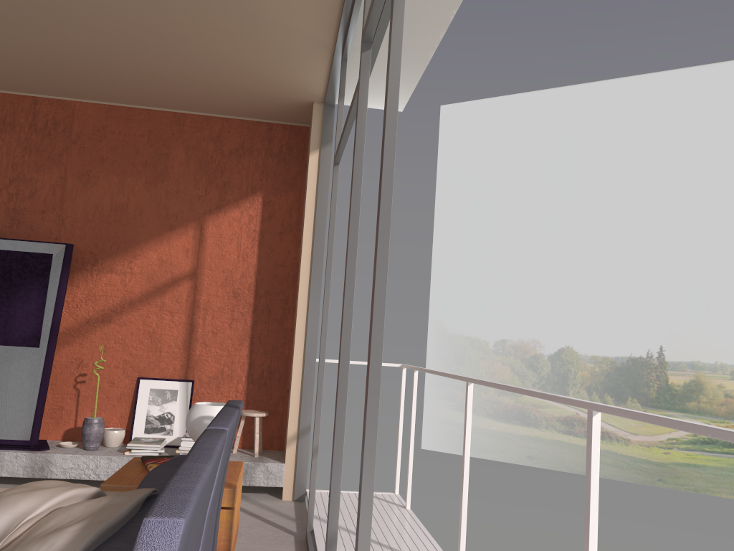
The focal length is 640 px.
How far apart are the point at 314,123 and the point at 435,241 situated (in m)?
18.5

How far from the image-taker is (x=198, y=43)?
4288 mm

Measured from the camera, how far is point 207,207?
5563 millimetres

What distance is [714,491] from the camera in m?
17.8

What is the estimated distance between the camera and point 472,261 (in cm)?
2256

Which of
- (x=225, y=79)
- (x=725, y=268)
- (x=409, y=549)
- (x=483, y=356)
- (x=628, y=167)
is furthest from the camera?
(x=483, y=356)

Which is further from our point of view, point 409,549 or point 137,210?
point 137,210

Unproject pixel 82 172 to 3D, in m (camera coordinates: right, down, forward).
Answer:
(-2.44, -0.88, 5.45)

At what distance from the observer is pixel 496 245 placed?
22163 mm

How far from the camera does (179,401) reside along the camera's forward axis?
17.5 ft

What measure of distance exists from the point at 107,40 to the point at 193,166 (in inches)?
56.0

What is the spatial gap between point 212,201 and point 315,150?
3.56ft

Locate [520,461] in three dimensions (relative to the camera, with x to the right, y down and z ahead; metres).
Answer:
(5.00, 6.08, 20.78)

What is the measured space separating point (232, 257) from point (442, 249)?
59.5 feet

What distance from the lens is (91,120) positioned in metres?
5.50

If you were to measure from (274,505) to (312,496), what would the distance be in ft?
2.97

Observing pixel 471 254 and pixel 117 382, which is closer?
pixel 117 382

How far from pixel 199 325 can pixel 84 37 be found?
7.83ft

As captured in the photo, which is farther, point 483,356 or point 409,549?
point 483,356

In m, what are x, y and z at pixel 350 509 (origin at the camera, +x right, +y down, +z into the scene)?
(-0.11, 1.63, 4.44)

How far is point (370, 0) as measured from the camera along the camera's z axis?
8.10 feet

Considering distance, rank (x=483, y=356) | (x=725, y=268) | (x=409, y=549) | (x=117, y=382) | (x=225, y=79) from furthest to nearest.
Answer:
(x=483, y=356) > (x=725, y=268) > (x=117, y=382) > (x=225, y=79) > (x=409, y=549)

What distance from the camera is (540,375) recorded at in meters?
20.8
